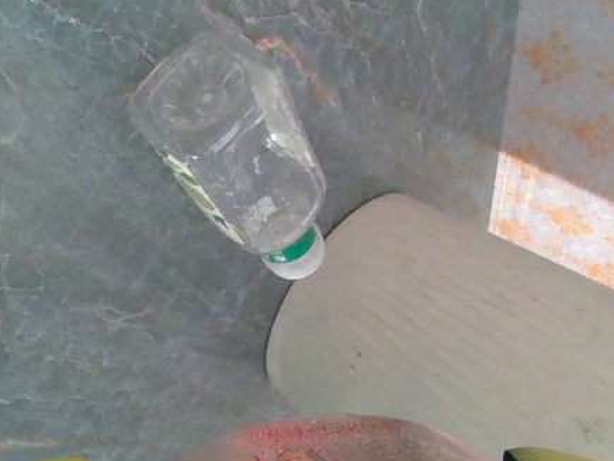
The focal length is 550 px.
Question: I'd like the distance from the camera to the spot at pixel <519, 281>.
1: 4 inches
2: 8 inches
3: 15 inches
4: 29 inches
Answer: 3

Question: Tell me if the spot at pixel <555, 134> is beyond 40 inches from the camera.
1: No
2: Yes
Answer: 1

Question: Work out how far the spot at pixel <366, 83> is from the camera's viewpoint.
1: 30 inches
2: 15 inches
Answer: 2

